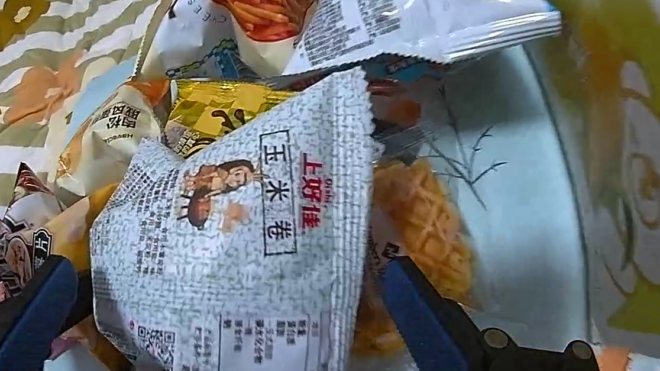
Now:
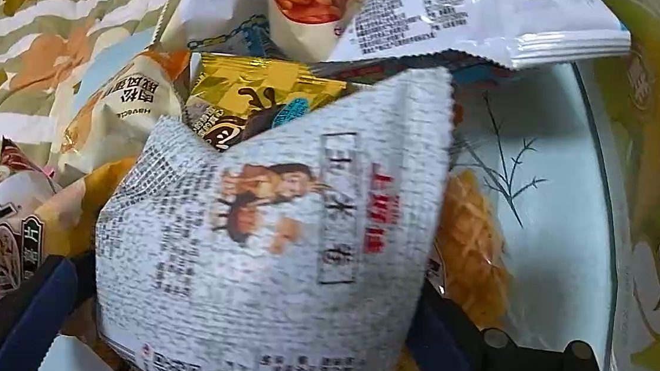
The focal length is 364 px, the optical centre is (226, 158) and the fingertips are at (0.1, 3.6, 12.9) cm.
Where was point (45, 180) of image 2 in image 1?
[54, 199]
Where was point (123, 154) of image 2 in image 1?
[112, 176]
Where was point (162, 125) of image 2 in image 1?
[143, 146]
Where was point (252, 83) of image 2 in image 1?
[224, 105]
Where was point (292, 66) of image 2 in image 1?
[258, 87]
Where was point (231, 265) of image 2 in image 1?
[193, 245]
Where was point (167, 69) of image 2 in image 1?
[148, 96]
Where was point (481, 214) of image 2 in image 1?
[435, 198]
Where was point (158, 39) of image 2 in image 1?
[139, 71]
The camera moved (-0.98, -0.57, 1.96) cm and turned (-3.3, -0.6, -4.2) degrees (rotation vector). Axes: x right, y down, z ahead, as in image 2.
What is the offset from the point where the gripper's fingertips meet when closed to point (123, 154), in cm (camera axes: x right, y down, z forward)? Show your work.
Same point in image 1: (112, 176)
Lens distortion: small
With the camera's turn undone = (112, 176) rotated by (3.3, 0.6, 4.2) degrees = (116, 147)
Disparity in x = 116 - 123 = -7 px, too small to triangulate
Depth ~ 19.9 cm
Right of the camera ~ -5.8 cm
Down from the camera ~ -0.2 cm
From the fingertips = (right, down, depth) - fingertips = (-5.8, -0.2, 19.9) - (0.1, 3.6, 12.9) = (-5.9, -3.8, 7.0) cm
Between the fingers? no
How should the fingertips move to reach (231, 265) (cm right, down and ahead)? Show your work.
Same point in image 1: (193, 245)
Lens distortion: small
With the camera's turn undone = (193, 245) rotated by (3.3, 0.6, 4.2) degrees = (192, 221)
Disparity in y = 221 - 265 = -44 px
Pixels from centre = 221 - 158 = 63 px
Depth = (focal length * move down - pixels from centre * move ahead) / disparity = (364 * (-0.57) - 63 * 1.96) / (-44) = (-207.48 - 123.48) / (-44) = -330.96 / (-44) = 7.5 cm
Right of the camera = (x - centre x) * depth / focal length = (231 - 226) * 7.5 / 364 = 0.1 cm
Down from the camera = (y - centre y) * depth / focal length = (265 - 158) * 7.5 / 364 = 2.2 cm
From the fingertips = (right, down, depth) - fingertips = (0.1, 2.2, 7.5) - (0.1, 3.6, 12.9) = (0.0, -1.4, -5.4) cm
Between the fingers? no
